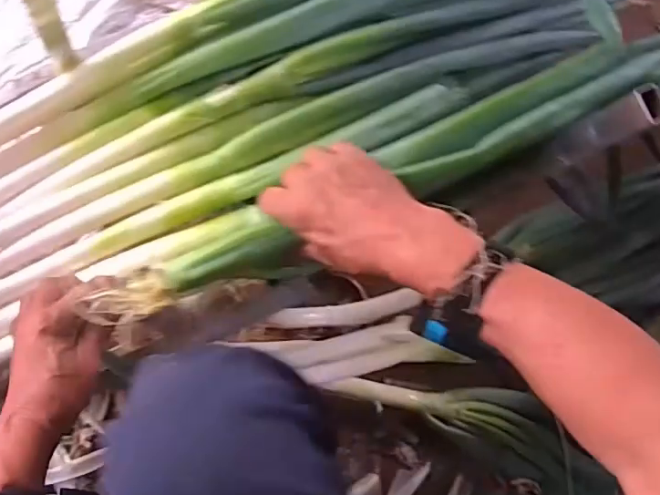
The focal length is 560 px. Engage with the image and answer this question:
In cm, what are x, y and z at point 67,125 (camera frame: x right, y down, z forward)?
(-26.1, -12.8, 51.2)

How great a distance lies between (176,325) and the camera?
1.647ft

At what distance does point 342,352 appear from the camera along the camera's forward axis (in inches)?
24.99

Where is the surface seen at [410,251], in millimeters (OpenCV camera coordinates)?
(54, 2, 375)

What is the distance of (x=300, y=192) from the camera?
1.400 ft

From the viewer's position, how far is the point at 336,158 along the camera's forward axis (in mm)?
440

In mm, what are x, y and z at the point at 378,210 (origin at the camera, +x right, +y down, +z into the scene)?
(34, -26, 398)

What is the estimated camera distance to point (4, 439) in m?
0.315

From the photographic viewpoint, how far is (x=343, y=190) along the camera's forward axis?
0.413 m

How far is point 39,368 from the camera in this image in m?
0.351

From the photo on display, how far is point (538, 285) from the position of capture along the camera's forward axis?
0.330m

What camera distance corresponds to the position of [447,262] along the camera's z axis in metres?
0.360
